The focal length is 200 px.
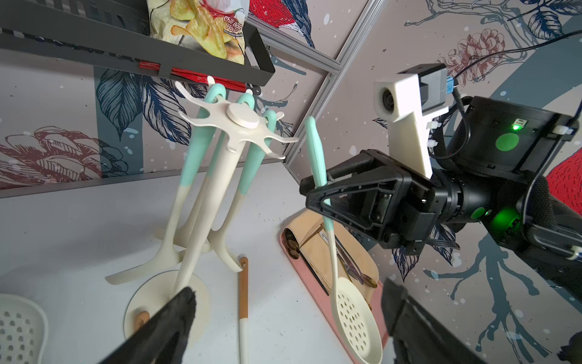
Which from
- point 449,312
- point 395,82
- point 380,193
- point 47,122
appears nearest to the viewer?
point 395,82

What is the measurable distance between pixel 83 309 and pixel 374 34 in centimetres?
94.7

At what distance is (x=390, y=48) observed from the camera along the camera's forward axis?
0.64 m

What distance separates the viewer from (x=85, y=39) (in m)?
0.23

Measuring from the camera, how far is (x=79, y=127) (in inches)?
16.89

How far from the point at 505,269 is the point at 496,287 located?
0.06 m

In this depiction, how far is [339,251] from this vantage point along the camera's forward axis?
70.0cm

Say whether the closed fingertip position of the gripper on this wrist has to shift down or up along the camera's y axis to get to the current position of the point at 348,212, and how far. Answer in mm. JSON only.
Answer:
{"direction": "up", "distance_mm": 19}

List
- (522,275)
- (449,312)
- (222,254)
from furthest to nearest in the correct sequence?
(449,312)
(522,275)
(222,254)

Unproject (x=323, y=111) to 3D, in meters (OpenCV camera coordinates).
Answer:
(0.139, -0.253, 0.833)

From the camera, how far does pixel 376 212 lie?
7.43 inches

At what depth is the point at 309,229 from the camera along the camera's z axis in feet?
2.27

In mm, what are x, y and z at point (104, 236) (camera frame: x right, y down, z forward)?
(-376, 111, 414)

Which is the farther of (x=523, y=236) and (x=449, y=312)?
(x=449, y=312)

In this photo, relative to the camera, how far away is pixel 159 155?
0.58 m

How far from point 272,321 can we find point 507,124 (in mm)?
500

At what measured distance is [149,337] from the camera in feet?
0.21

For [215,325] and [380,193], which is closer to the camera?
[380,193]

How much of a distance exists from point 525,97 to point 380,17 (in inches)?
17.14

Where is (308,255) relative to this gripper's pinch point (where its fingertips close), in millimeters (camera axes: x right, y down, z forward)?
(57, 170, 526)

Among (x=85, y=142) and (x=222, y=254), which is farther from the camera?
(x=85, y=142)

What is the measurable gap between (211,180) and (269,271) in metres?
0.41

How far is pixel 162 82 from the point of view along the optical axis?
1.552 feet

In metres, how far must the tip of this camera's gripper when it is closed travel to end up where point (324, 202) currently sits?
0.10

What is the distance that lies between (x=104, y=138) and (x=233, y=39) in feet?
1.24

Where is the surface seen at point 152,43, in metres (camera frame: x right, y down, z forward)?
(-0.175, -0.161, 0.261)

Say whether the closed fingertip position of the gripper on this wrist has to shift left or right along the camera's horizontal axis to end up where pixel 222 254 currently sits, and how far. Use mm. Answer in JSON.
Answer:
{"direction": "left", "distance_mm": 107}
